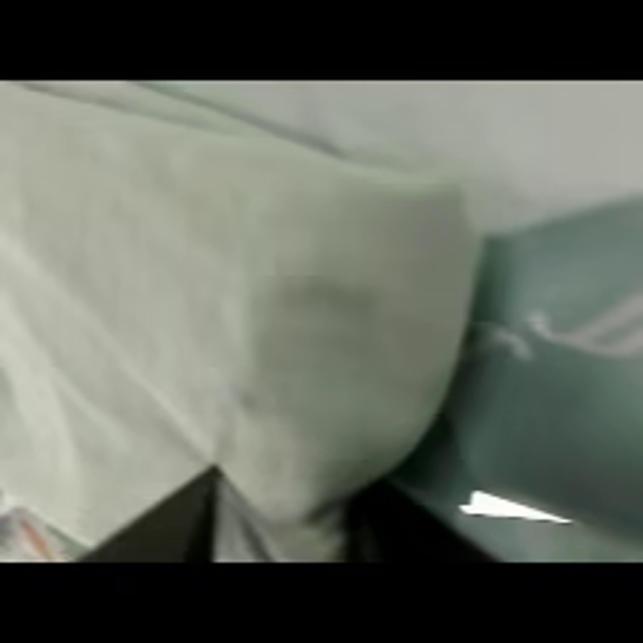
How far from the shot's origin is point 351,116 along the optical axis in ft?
0.424

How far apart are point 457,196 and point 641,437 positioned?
54mm

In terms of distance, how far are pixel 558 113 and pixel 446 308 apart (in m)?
0.040

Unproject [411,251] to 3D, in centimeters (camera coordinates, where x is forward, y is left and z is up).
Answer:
(12.7, -2.6, 2.1)

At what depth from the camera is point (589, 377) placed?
119 millimetres

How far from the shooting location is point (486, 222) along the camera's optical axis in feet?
0.388

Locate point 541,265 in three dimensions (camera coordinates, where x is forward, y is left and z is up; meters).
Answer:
(0.116, -0.046, 0.016)

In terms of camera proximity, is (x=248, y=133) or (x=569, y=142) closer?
(x=569, y=142)

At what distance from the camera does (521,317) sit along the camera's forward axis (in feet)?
0.398

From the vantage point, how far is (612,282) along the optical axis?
4.29 inches

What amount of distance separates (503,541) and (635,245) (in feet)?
0.245

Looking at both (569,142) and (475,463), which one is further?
(475,463)

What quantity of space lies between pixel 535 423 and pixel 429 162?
5.5cm

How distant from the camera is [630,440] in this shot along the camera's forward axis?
4.72 inches

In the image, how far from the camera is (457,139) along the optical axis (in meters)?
0.116

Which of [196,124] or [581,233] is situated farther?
[196,124]

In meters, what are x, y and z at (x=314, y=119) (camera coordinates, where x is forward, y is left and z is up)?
(0.136, -0.007, 0.049)

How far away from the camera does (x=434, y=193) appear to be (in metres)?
0.121

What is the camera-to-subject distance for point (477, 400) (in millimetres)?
136

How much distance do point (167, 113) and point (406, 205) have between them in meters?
0.072

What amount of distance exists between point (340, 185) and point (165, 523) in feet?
0.272
